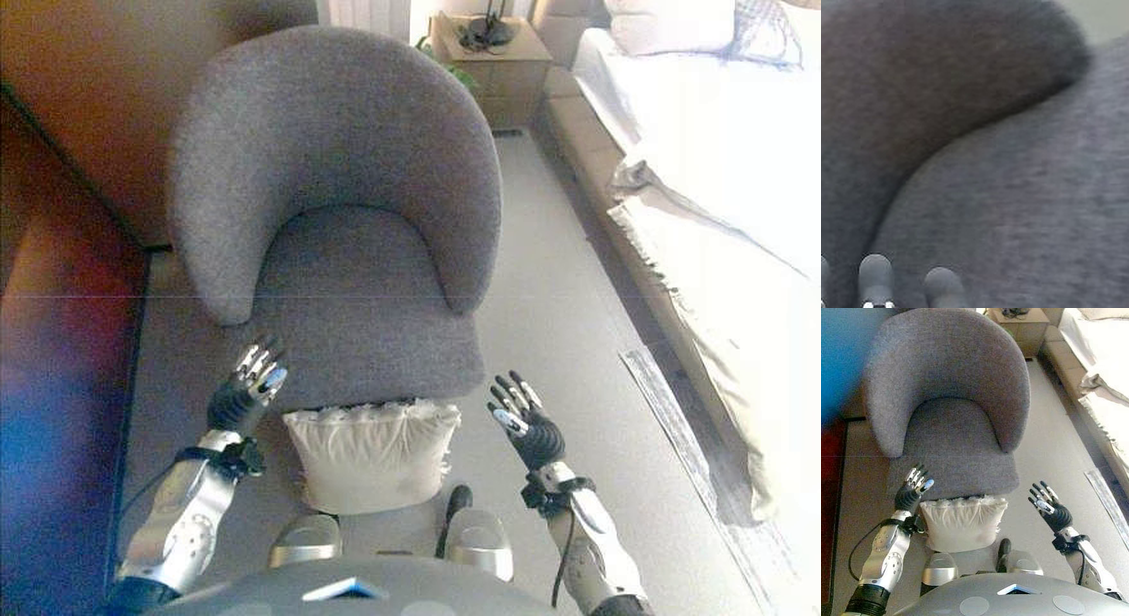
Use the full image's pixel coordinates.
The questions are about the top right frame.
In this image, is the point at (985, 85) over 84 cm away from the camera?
No.

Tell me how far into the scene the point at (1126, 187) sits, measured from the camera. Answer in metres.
Estimated at 0.446 m.

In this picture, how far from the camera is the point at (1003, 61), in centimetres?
Maybe 60.8 cm.

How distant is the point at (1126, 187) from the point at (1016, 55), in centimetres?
I get 23.0 cm.

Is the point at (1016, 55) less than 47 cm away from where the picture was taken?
No.

